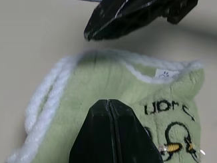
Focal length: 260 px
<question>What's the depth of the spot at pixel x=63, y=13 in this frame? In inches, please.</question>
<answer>~13.7 inches</answer>
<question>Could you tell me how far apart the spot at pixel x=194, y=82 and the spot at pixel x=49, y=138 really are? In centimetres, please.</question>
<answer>~11.6 centimetres</answer>
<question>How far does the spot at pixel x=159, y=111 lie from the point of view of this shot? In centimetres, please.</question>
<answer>~18.9 centimetres</answer>
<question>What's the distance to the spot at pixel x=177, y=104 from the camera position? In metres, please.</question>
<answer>~0.193 metres</answer>
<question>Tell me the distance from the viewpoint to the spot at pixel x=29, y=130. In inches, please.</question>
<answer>~7.6 inches</answer>
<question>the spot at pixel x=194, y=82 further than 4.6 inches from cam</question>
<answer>yes</answer>
